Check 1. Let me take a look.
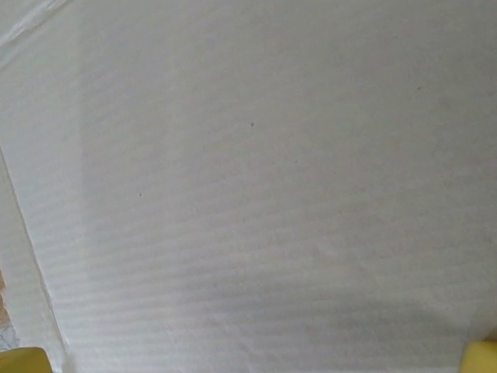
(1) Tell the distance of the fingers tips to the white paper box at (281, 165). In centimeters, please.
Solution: 4.9
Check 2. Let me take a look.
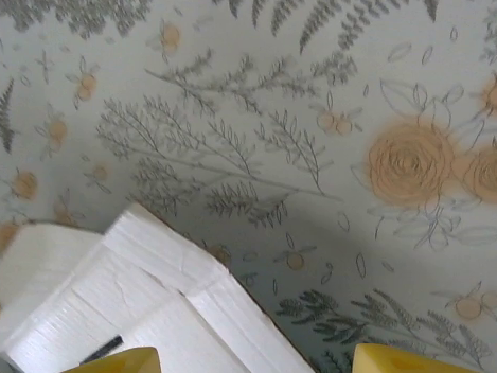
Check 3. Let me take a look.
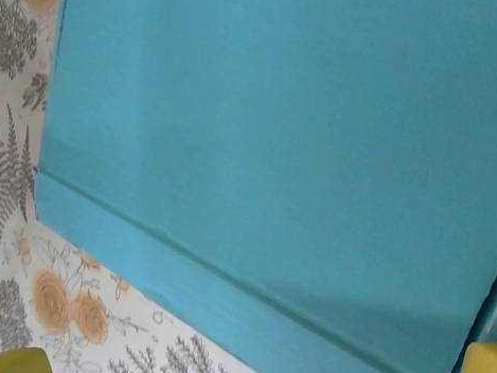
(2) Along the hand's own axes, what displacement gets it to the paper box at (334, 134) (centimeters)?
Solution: 2.2 right / 4.1 up / 4.5 forward
